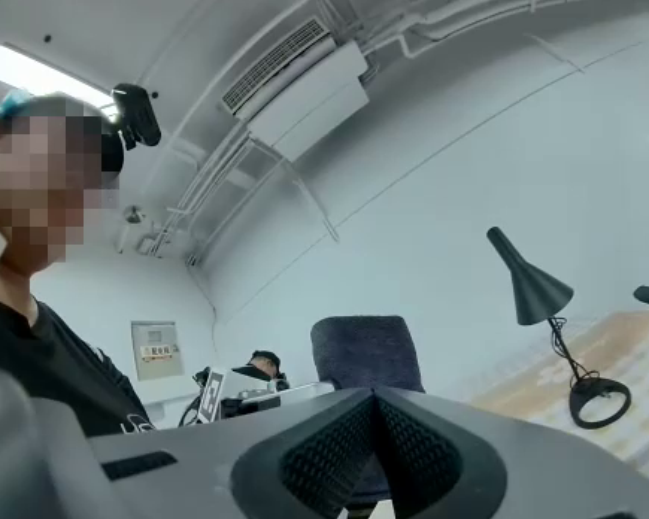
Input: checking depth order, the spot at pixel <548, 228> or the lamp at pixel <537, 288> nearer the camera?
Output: The lamp at pixel <537, 288>.
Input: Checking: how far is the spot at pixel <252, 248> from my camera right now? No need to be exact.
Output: 8 feet.
